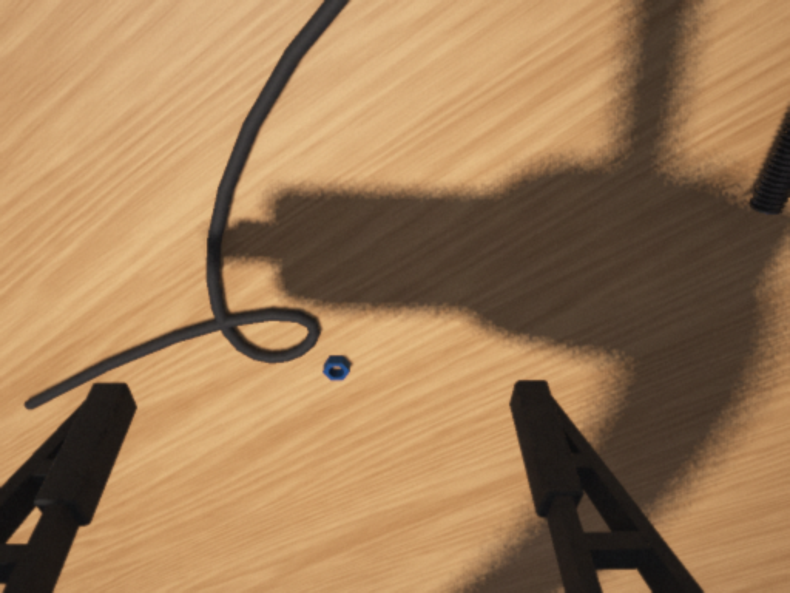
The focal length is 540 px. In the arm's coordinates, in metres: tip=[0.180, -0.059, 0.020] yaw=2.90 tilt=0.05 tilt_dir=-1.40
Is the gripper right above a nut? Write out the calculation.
Nut: pixel (337, 372)
Spot straight below the gripper: (343, 232)
Error right in the picture ~ -0.004 m
Error up in the picture ~ -0.066 m
Picture right, in the arm's axes = (cos(yaw), sin(yaw)) = (cos(2.90), sin(2.90)) = (-0.971, 0.239)
Picture up, in the arm's axes = (-sin(yaw), cos(yaw)) = (-0.239, -0.971)
Move = error right * picture right + error up * picture up = -0.004 * (-0.971, 0.239) + (-0.066) * (-0.239, -0.971) = (0.020, 0.063) m
Goal = tip + move = (0.180, -0.059) + (0.020, 0.063) = (0.200, 0.004) m
Distance to move = sqrt(0.020**2 + 0.063**2) = 0.066 m
Lined up (within 0.02 m)? 0.066 >= 0.02, so no
